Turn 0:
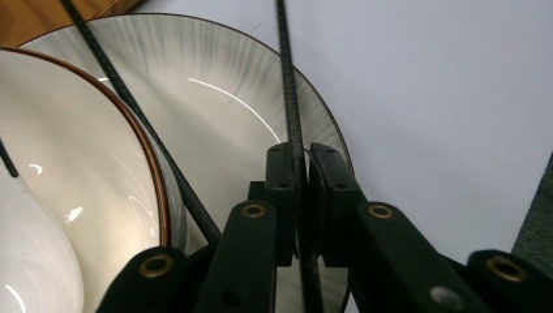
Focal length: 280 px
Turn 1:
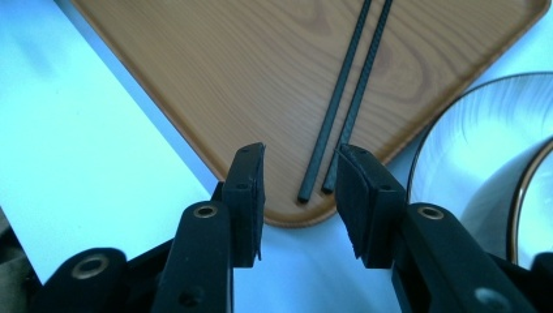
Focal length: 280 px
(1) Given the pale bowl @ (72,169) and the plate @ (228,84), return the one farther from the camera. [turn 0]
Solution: For the pale bowl @ (72,169) versus the plate @ (228,84), the deeper object is the plate.
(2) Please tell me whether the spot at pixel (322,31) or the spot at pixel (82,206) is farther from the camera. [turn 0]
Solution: Of the spot at pixel (322,31) and the spot at pixel (82,206), the one with the larger depth is the spot at pixel (322,31).
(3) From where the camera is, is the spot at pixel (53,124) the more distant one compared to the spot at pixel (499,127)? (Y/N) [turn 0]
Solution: N
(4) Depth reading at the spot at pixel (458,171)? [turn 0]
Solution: From the lens, the spot at pixel (458,171) is about 5.7 inches away.
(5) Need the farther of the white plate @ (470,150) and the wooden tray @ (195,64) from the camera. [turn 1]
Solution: Comparing how far the white plate @ (470,150) and the wooden tray @ (195,64) are from the camera, the farther is the wooden tray.
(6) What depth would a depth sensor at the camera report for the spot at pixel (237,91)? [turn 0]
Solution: The spot at pixel (237,91) is at a depth of 5.5 inches.
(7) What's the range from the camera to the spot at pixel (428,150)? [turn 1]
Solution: The image puts the spot at pixel (428,150) at a depth of 5.4 inches.
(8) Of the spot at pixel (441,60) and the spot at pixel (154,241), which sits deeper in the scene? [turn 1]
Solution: Of the spot at pixel (441,60) and the spot at pixel (154,241), the one with the larger depth is the spot at pixel (441,60).
